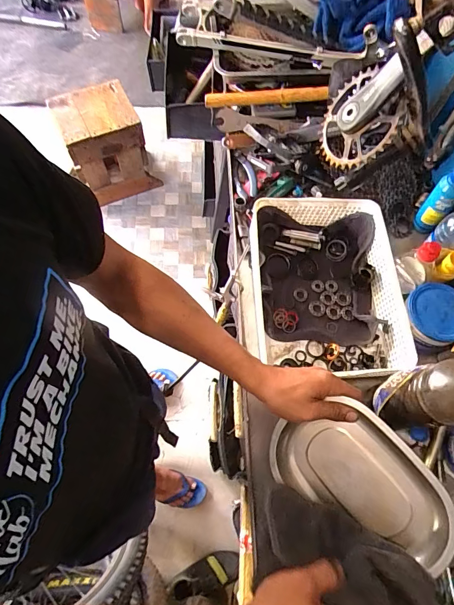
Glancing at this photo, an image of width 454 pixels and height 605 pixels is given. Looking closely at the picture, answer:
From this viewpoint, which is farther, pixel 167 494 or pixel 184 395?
pixel 184 395

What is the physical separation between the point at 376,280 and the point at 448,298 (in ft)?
0.38

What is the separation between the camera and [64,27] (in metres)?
2.05

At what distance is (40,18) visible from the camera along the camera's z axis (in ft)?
6.69

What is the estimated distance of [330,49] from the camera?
766 mm

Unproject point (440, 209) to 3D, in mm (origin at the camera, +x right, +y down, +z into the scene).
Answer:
(398, -172, 694)

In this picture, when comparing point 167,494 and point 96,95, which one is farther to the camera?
point 96,95

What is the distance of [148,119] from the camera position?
188.7 cm

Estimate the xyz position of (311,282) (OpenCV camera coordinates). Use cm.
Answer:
(16.0, -3.8, 70.6)

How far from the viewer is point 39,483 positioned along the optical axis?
0.27m

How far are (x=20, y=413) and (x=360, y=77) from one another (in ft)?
1.96

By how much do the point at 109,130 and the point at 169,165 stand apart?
0.43 m

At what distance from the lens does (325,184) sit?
775 mm

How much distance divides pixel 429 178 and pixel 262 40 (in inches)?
17.88

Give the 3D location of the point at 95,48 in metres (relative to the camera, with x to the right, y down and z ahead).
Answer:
(-0.714, -1.377, 2.023)

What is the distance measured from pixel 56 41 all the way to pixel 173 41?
4.370 ft

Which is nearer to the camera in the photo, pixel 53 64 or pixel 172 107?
pixel 172 107

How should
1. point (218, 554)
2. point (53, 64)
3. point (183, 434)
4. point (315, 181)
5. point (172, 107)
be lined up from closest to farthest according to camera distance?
point (315, 181)
point (172, 107)
point (218, 554)
point (183, 434)
point (53, 64)

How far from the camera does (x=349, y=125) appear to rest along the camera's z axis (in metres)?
0.53

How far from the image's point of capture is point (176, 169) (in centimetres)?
181.5

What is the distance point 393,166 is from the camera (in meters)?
0.74

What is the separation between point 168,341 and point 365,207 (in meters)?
0.47

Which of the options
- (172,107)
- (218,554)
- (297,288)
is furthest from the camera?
(218,554)
